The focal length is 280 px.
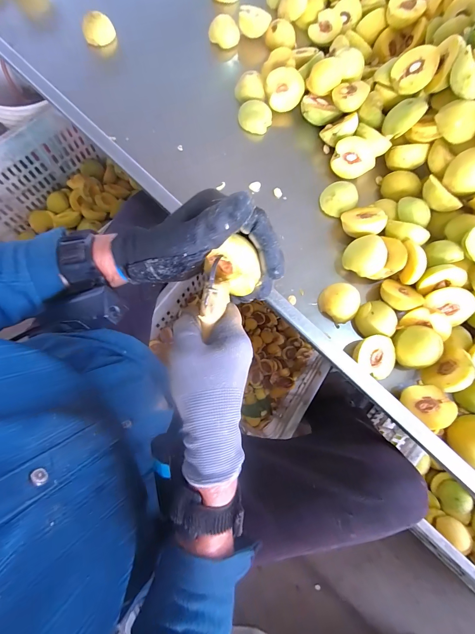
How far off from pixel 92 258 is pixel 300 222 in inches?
13.79

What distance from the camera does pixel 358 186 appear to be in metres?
0.556

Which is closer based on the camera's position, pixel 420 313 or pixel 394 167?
pixel 420 313

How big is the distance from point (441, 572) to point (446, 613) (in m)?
0.091

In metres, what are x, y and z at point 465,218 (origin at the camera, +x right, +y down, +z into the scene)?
(0.351, -0.151, 0.437)

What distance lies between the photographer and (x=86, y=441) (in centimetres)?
24.7

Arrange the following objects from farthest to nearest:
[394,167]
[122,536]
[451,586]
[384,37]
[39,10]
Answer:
[451,586] > [39,10] > [384,37] > [394,167] > [122,536]

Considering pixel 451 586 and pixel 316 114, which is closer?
pixel 316 114

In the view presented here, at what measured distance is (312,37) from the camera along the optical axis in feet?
1.910

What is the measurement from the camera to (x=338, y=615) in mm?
679

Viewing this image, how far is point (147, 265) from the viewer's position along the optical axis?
0.252 m

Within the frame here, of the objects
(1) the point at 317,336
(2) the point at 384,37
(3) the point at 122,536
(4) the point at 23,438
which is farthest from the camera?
(2) the point at 384,37

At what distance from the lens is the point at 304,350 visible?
0.645m

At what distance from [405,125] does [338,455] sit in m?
0.507

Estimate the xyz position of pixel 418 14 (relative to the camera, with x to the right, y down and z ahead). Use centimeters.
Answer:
(32.6, -54.3, 51.2)

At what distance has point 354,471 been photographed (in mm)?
334

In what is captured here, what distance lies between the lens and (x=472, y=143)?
0.435 m

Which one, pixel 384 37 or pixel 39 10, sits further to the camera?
pixel 39 10

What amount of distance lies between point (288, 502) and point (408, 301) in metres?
0.313

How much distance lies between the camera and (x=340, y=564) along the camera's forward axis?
2.296 ft

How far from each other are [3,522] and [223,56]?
792 mm

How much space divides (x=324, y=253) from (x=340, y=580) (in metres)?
0.783

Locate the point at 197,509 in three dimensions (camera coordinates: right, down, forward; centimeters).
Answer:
(-3.0, 14.5, 21.4)
